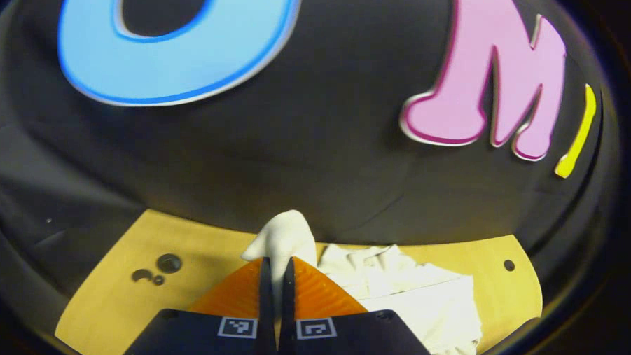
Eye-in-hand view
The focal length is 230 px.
the sleeve at (x=281, y=239) depth from viewpoint: 0.147 m
the surface at (x=462, y=83) depth estimate: 0.177 m
which farther the surface at (x=286, y=269) vs the surface at (x=438, y=303): the surface at (x=438, y=303)
the surface at (x=300, y=113) distance from lens: 0.214 m
measured depth of the surface at (x=419, y=19): 0.139 m
